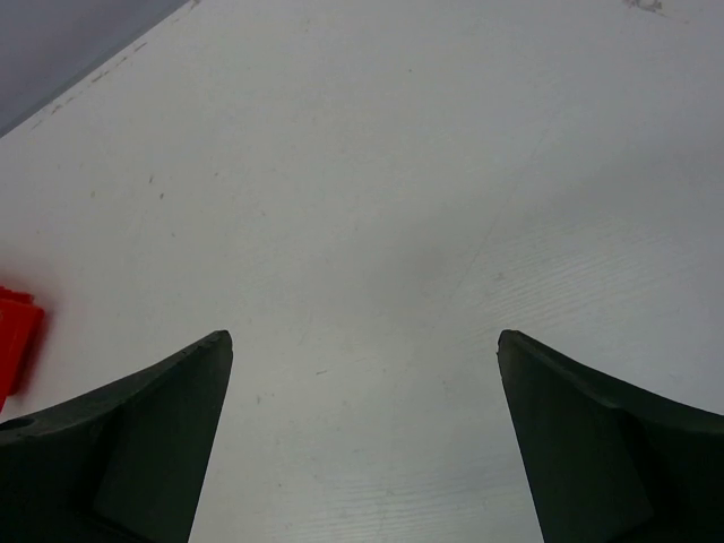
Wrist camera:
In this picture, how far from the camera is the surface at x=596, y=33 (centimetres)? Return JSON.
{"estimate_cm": 29.0}

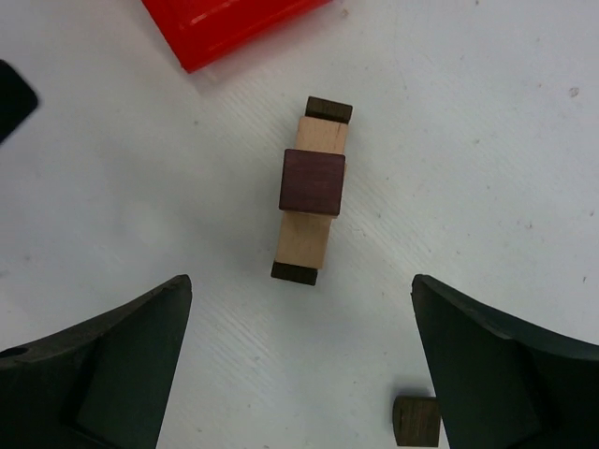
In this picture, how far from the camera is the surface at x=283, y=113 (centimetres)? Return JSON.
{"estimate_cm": 24.8}

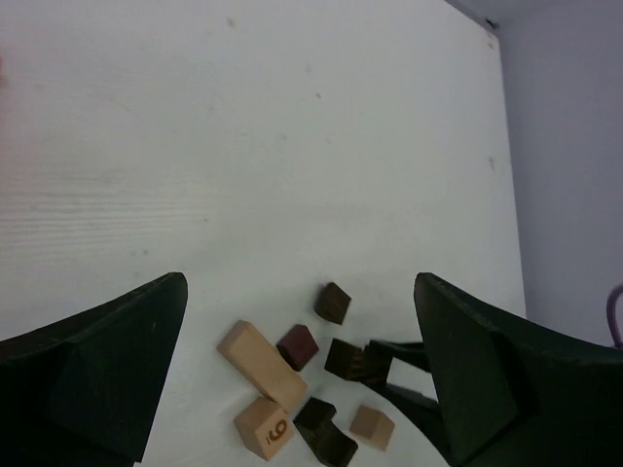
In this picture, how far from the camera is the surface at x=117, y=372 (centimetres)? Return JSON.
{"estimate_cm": 10.0}

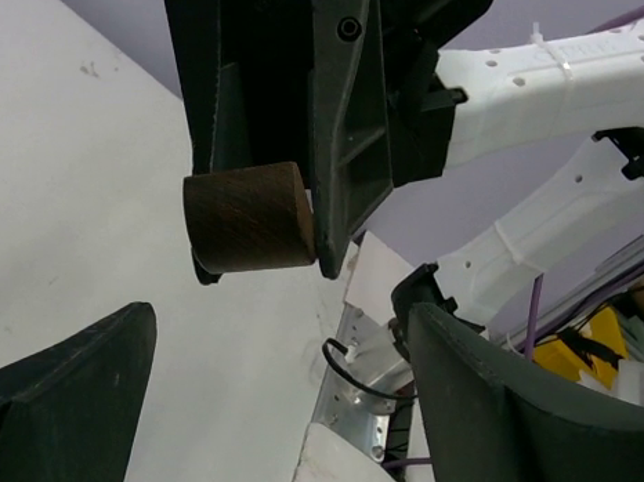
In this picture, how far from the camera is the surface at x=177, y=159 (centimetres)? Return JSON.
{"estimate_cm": 69.0}

